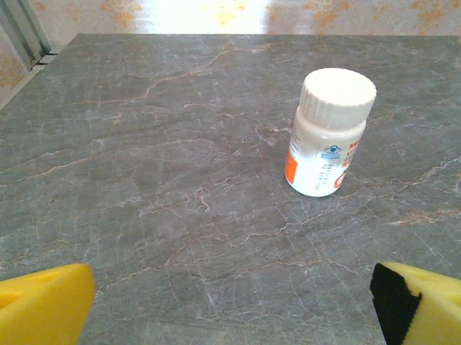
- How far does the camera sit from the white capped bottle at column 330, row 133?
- It's about 166 millimeters away.
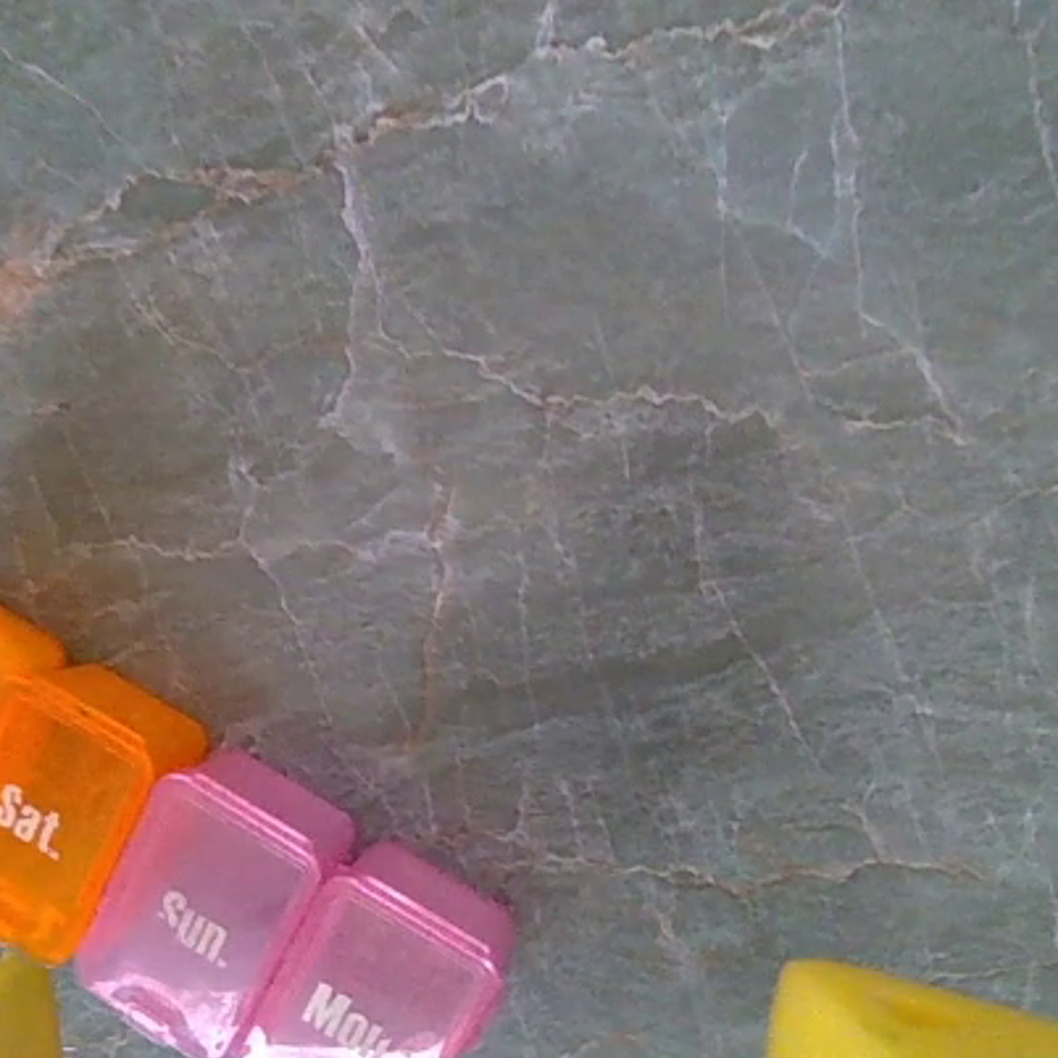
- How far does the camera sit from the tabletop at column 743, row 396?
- It's about 145 millimeters away.
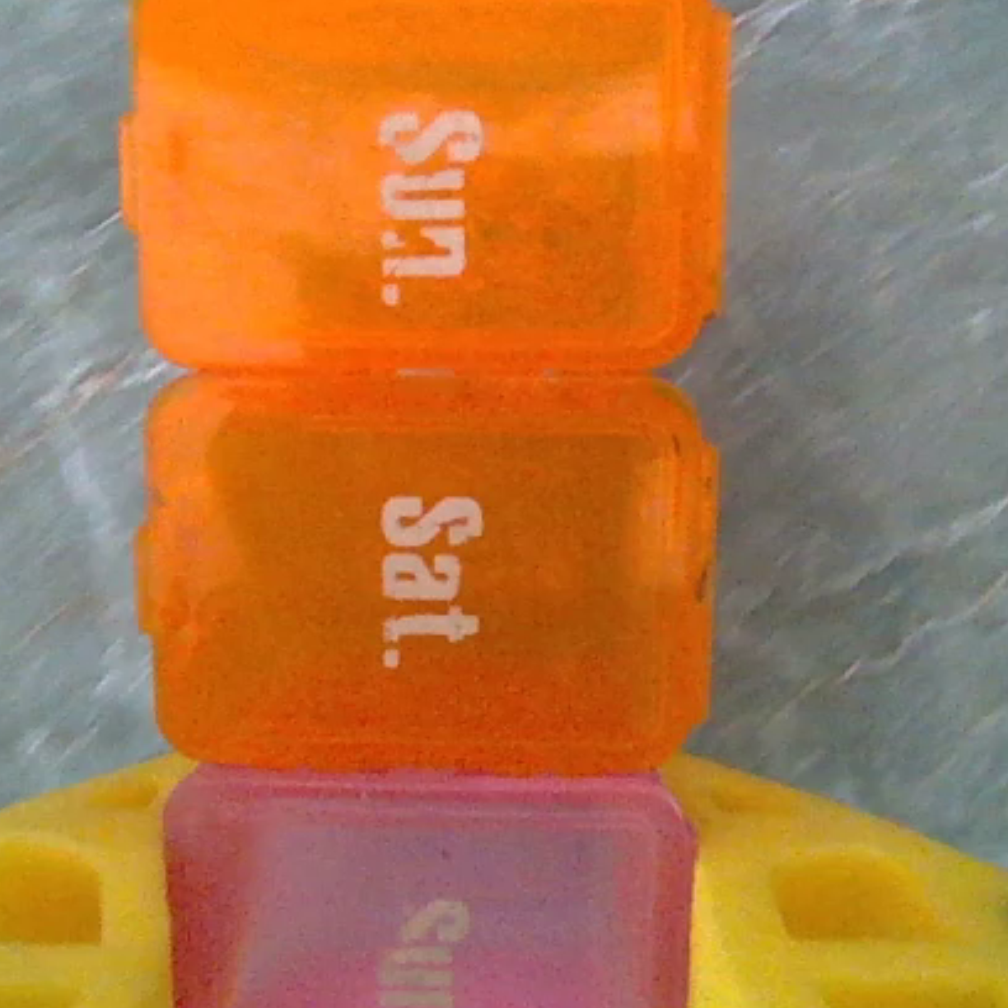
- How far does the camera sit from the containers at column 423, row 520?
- It's about 66 millimeters away.
